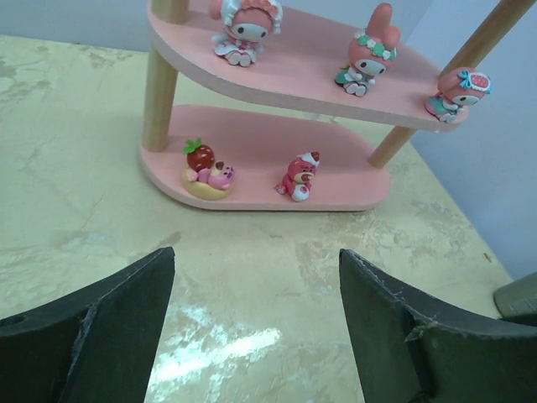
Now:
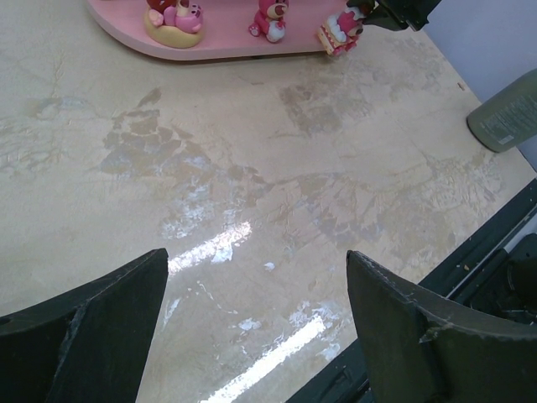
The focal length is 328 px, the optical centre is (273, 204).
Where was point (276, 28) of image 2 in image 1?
[301, 191]
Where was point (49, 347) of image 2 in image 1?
on the gripper
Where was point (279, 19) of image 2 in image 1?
[305, 184]
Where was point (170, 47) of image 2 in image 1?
[199, 198]
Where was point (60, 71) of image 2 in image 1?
[97, 207]
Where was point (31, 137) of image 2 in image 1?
[48, 268]
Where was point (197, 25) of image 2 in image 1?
[227, 184]
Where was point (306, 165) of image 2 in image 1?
[310, 331]
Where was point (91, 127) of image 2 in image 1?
[106, 264]
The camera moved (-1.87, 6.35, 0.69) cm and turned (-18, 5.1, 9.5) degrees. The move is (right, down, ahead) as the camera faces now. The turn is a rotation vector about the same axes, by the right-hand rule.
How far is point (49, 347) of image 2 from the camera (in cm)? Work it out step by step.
Match in image 1: it moves with the camera, so can't triangulate
Depth by eye ≈ 7.0 cm
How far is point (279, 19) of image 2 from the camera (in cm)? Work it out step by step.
Match in image 1: (305, 184)
Lens distortion: small
Without the rotation = (305, 184) rotated by (18, -5.1, -9.5) degrees = (264, 73)
Parallax in y = 73 − 19 = 54 px
Pixels from centre = 73 − 204 = -131 px
Depth = (focal length × move down − pixels from centre × move ahead) ÷ parallax = (328 × 6.35 − (-131) × 0.69) ÷ 54 = (2082.8 − (-90.39)) ÷ 54 = 2173.19 ÷ 54 = 40.2 cm
